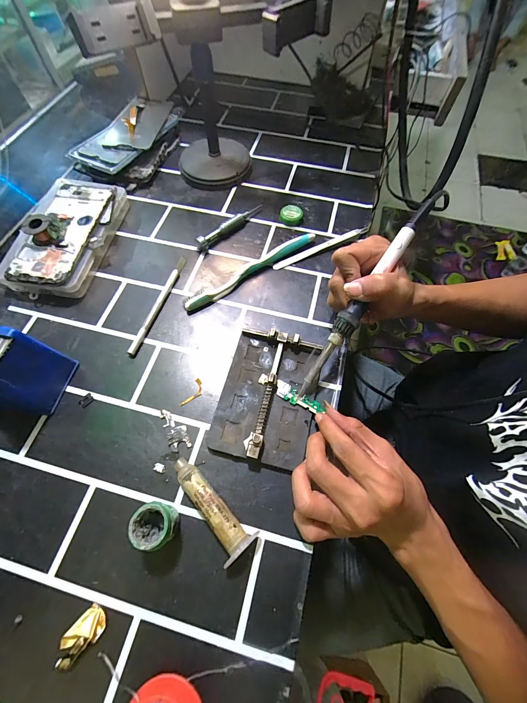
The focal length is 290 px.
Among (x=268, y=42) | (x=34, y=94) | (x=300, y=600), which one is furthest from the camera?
(x=34, y=94)

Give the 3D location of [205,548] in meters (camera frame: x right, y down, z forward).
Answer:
(-0.046, 0.157, 0.233)

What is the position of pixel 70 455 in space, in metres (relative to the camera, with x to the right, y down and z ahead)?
(-0.174, 0.094, 0.264)

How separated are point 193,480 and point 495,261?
5.744 feet

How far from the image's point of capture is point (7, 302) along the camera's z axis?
1.112 ft

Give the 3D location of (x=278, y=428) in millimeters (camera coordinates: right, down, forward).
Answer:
(14, 71, 270)

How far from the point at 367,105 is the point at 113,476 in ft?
2.253

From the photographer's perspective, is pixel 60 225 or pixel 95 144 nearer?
pixel 60 225

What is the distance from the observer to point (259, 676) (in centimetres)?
19.9

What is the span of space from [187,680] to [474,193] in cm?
220.8

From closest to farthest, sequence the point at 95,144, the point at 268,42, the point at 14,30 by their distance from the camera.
the point at 268,42 → the point at 95,144 → the point at 14,30

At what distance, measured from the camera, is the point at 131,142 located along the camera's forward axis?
1.360 ft

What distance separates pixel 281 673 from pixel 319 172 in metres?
0.562

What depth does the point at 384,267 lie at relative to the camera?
0.270m

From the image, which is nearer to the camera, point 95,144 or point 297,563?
point 297,563

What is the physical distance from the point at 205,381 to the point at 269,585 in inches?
6.98

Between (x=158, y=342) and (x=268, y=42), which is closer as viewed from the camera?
(x=158, y=342)

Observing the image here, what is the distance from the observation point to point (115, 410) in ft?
0.931

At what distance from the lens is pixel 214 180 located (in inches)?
16.50

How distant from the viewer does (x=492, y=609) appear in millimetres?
240

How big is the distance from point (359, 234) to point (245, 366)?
241mm

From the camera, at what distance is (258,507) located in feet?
0.809

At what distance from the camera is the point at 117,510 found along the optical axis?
24.5 cm
